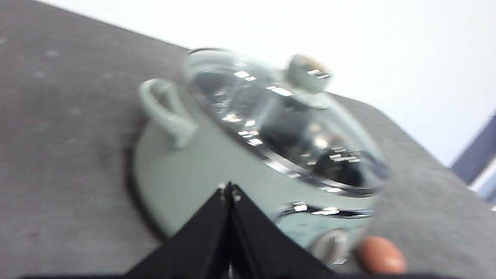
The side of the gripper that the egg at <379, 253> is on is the right.
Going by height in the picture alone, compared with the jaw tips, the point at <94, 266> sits lower.
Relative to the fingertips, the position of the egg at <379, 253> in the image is lower.
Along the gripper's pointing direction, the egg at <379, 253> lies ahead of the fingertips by 28 centimetres.
